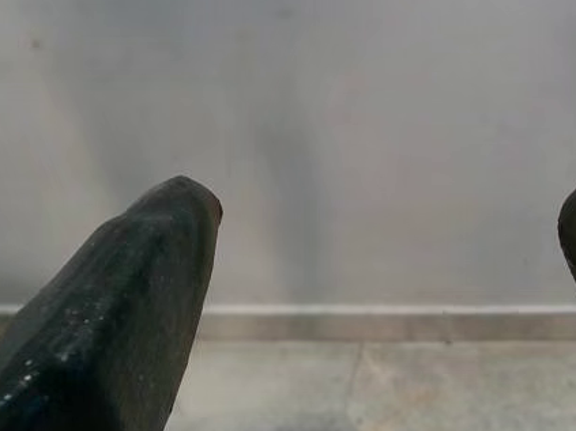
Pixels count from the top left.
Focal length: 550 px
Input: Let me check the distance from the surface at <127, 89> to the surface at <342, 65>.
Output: 36.1 cm
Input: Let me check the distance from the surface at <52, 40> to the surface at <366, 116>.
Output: 52.2 cm
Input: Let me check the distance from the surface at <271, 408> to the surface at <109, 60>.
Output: 69.0 cm
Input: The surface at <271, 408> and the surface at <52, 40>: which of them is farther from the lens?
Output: The surface at <271, 408>
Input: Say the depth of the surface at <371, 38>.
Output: 82.4 cm
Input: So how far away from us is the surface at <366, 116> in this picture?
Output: 89.2 cm
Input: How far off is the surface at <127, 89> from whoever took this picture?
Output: 93.3 cm
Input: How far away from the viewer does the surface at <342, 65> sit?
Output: 85.4 cm
